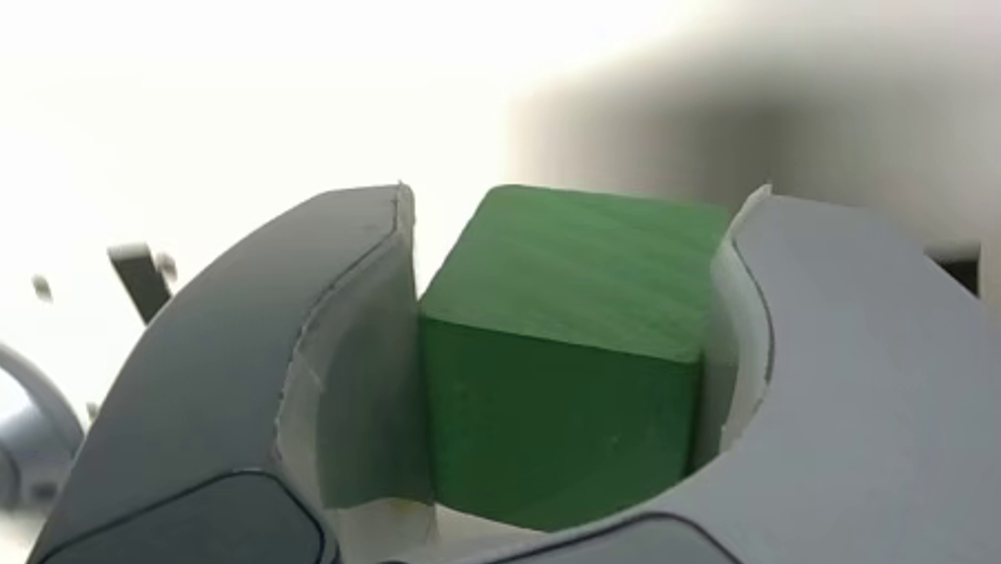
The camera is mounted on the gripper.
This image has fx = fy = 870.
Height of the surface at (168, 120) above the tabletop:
0.0 cm
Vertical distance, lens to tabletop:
24.0 cm
